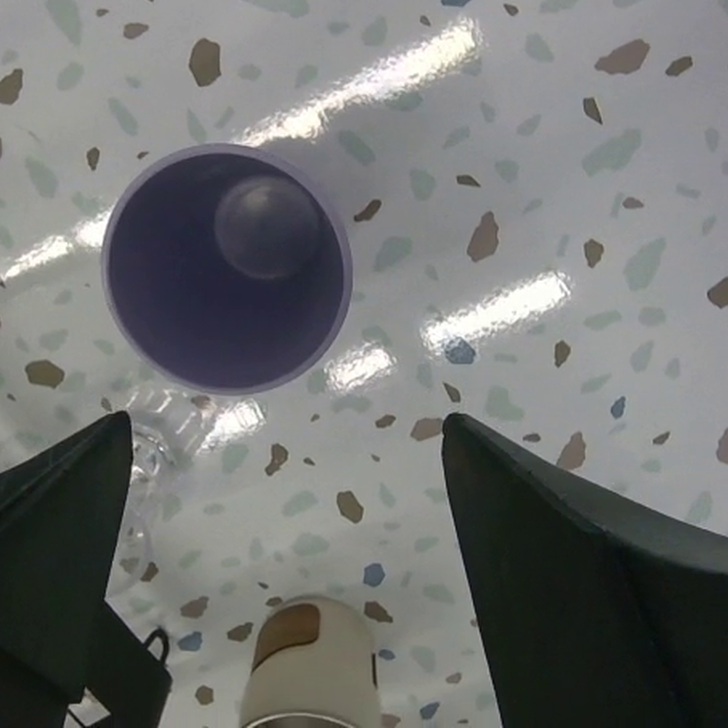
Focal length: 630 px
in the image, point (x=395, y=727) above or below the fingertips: below
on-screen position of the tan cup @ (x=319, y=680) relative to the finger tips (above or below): below
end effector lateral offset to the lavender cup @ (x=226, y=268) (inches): left by 1
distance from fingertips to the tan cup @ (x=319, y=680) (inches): 8
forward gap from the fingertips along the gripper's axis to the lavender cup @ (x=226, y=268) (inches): 5
